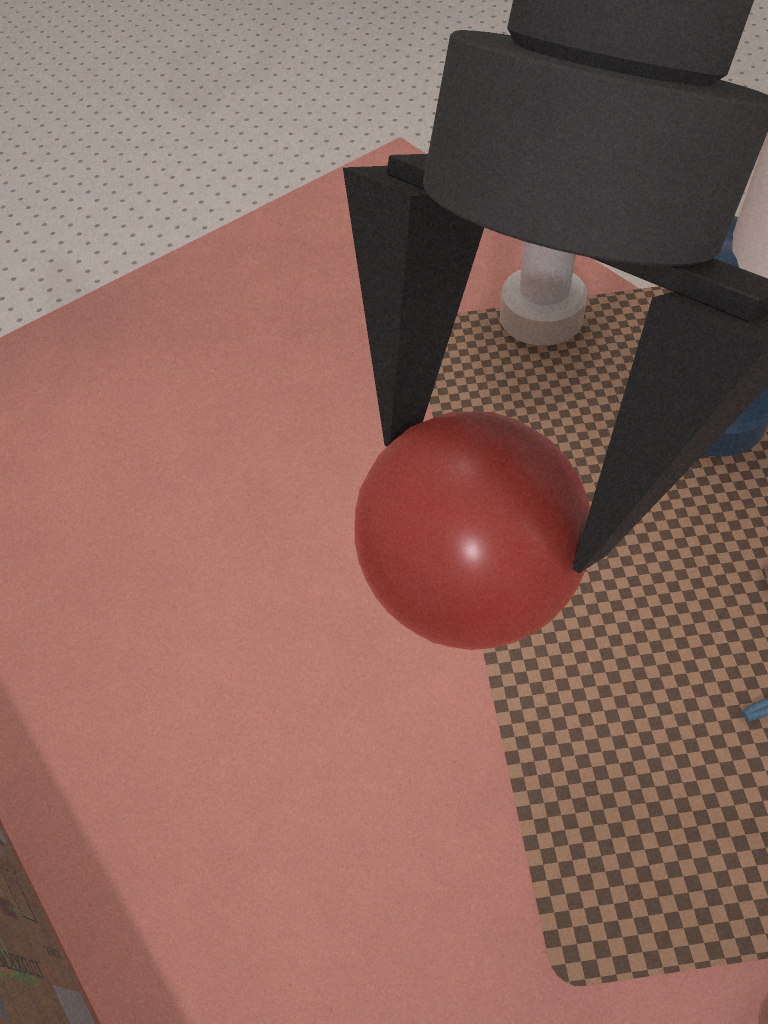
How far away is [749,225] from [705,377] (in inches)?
14.41

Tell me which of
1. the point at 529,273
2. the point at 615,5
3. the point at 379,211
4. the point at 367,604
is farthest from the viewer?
the point at 529,273

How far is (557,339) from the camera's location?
70.0cm

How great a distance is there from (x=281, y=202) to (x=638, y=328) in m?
0.392

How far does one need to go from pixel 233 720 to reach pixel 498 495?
34.5 centimetres

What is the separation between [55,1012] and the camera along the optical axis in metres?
0.498

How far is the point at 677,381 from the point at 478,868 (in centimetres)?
35.9

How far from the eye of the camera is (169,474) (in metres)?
0.653

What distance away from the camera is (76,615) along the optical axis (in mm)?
584

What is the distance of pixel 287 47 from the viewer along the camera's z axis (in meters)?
2.371

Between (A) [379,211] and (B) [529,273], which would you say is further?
(B) [529,273]

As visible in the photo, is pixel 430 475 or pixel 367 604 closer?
pixel 430 475

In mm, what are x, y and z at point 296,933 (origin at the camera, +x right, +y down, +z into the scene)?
(-49, 235, 457)

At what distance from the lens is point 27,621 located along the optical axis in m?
0.584

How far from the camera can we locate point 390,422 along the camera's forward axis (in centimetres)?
28.9

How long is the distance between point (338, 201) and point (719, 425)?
2.339 feet

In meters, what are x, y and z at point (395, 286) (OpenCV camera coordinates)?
(0.004, -0.071, 0.259)

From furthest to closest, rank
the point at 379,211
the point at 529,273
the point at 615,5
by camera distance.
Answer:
the point at 529,273, the point at 379,211, the point at 615,5

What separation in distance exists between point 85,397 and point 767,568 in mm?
557

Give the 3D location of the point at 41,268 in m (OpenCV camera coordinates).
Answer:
(-0.770, -0.548, 1.849)

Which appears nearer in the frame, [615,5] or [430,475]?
[615,5]

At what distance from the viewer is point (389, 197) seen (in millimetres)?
244

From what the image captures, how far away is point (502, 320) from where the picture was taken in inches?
28.23
